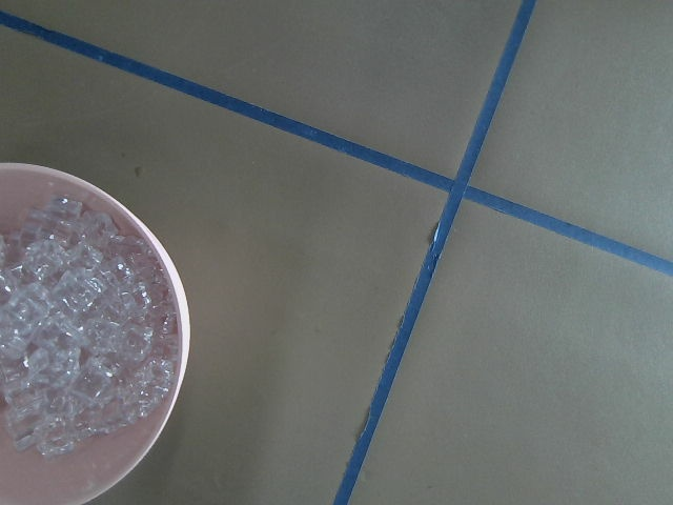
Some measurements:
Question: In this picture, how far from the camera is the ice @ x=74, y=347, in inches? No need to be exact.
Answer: about 13 inches

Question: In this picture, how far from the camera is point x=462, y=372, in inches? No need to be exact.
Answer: about 15 inches

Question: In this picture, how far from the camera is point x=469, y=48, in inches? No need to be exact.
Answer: about 15 inches

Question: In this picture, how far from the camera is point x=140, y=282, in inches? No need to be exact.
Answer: about 13 inches

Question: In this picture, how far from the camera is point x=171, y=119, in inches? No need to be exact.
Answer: about 15 inches

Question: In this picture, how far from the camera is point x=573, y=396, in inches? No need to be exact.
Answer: about 15 inches

